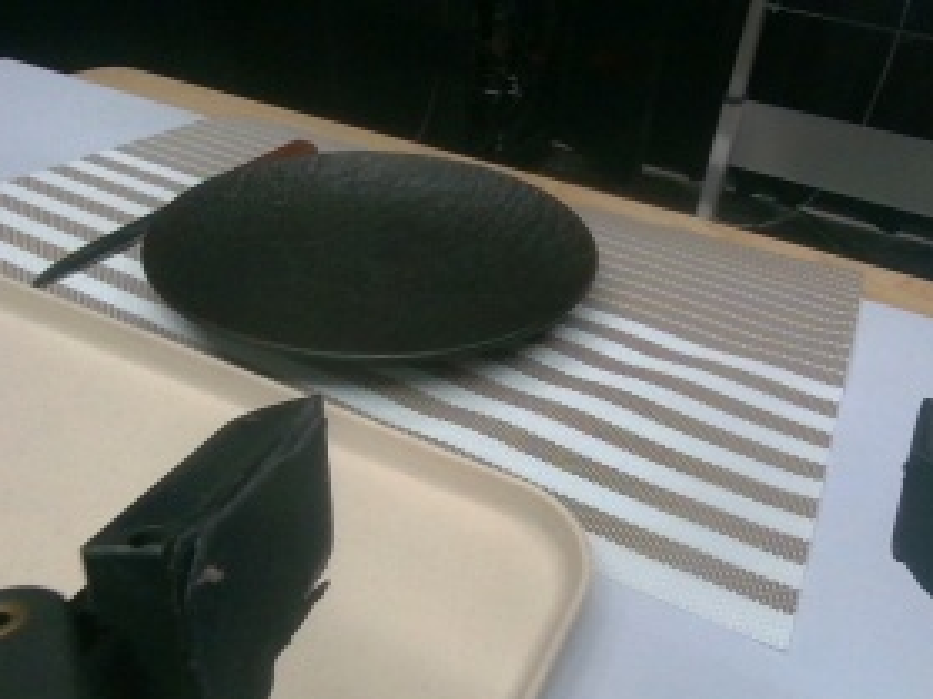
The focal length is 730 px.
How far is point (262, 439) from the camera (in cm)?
8.3
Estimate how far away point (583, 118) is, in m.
1.959
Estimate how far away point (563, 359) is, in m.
0.322
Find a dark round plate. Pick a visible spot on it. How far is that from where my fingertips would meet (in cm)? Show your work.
Where the fingertips would meet: at (598, 443), depth: about 11.2 cm
Dark round plate: at (362, 255), depth: about 35.8 cm
Ahead = object depth - fingertip depth = 35.8 - 11.2 = 24.6 cm
Right of the fingertips: about -9.6 cm
Down from the fingertips: about -7.8 cm
Total distance = sqrt(ahead^2 + right^2 + down^2) = sqrt(24.6^2 + (-9.6)^2 + (-7.8)^2) = 27.5 cm
